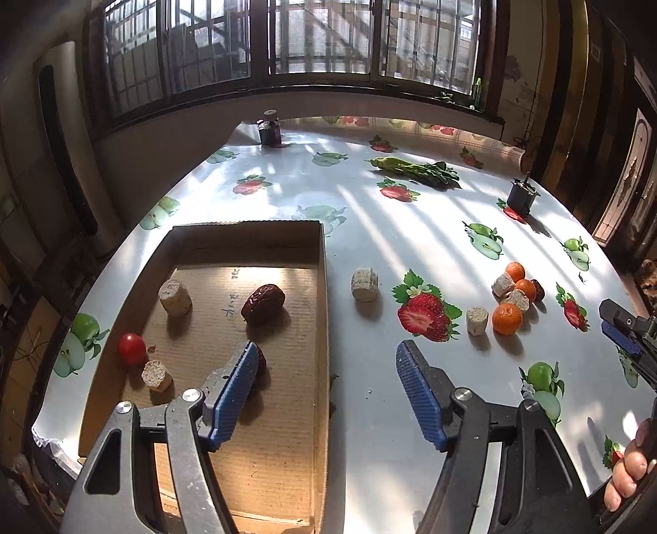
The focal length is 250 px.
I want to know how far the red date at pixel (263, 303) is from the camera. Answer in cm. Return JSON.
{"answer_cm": 22.3}
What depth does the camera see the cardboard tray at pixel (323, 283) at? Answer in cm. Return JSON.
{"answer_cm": 23.6}
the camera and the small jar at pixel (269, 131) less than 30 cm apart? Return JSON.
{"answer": false}
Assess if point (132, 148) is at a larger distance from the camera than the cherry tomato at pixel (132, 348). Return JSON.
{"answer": true}
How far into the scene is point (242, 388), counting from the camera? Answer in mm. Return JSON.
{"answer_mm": 90}
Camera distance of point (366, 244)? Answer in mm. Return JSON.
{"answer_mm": 319}
